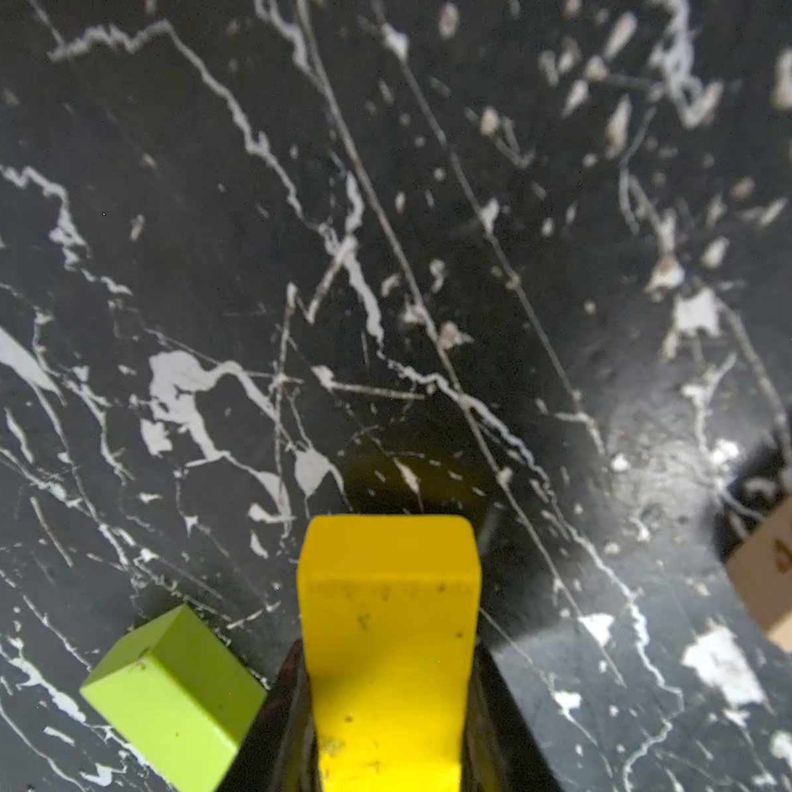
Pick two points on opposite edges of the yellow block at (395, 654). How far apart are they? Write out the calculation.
Actual size ≈ 2.8 cm
Opposite edges: (305, 654), (472, 654)
Size in the image = 472 − 305 = 167 px
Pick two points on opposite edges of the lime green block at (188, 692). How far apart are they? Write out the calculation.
Actual size ≈ 3.1 cm
Opposite edges: (134, 746), (229, 652)
Size in the image = √((229 − 134)² + (746 − 652)²) = 134 px
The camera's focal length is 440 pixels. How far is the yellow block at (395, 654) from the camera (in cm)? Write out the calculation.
Depth = focal length × actual size / size in the image = 440 × 2.8 / 167 = 7.4 cm
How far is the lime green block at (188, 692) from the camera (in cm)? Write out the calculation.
Depth = focal length × actual size / size in the image = 440 × 3.1 / 134 = 10.2 cm
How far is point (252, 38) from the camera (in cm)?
6.3
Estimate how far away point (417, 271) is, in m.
0.070
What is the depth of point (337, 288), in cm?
7.3
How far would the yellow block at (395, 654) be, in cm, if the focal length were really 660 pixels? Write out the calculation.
Depth = focal length × actual size / size in the image = 660 × 2.8 / 167 = 11.1 cm
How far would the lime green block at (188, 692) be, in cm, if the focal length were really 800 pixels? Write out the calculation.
Depth = focal length × actual size / size in the image = 800 × 3.1 / 134 = 18.5 cm
